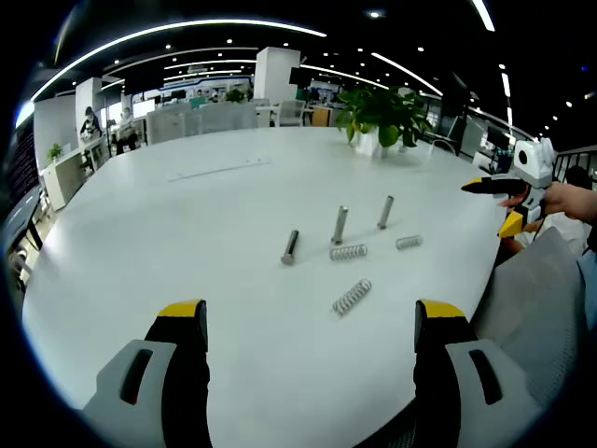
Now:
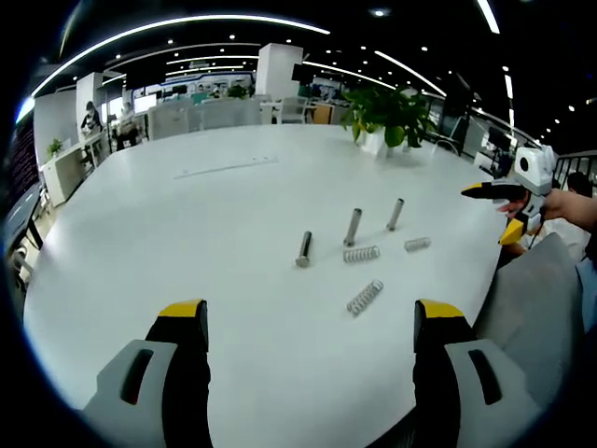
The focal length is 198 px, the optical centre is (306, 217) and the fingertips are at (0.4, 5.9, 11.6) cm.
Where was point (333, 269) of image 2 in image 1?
[320, 267]
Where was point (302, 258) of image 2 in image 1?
[287, 255]
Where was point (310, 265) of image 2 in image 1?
[296, 263]
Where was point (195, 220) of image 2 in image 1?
[188, 221]
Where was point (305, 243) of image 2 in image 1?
[291, 241]
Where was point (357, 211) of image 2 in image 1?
[343, 209]
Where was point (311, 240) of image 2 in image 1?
[298, 238]
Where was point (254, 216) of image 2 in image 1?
[244, 215]
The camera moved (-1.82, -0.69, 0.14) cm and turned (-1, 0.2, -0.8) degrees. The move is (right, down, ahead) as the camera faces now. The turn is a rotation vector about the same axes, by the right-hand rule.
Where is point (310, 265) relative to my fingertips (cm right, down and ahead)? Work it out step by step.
Match in image 1: (296, 263)
Lens distortion: small
Corrected for the turn = (296, 263) rotated by (1, -0.2, 0.8) degrees = (295, 259)
Parallax in x = 295 − 310 = -15 px
Pixels from centre = 295 − 306 = -11 px
Depth = (focal length × move right − pixels from centre × move ahead) ÷ parallax = (198 × (-1.82) − (-11) × 0.14) ÷ (-15) = (-360.36 − (-1.54)) ÷ (-15) = -358.82 ÷ (-15) = 23.9 cm
Right of the camera = (x − centre x) × depth ÷ focal length = (310 − 306) × 23.9 ÷ 198 = 0.5 cm
Down from the camera = (y − centre y) × depth ÷ focal length = (265 − 217) × 23.9 ÷ 198 = 5.8 cm
From the fingertips = (right, down, depth) − fingertips = (0.5, 5.8, 23.9) − (0.4, 5.9, 11.6) = (0.1, -0.1, 12.3) cm
Would the fingertips close on that exact spot? no
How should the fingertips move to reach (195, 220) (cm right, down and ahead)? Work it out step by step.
Match in image 1: (188, 221)
Lens distortion: too large to triangulate
Estimated depth ≈ 28.6 cm
Right of the camera ≈ -18.1 cm
Down from the camera ≈ 0.5 cm
From the fingertips = (right, down, depth) − fingertips = (-18.1, 0.5, 28.6) − (0.4, 5.9, 11.6) = (-18.5, -5.4, 17.0) cm
Would the fingertips close on that exact spot? no
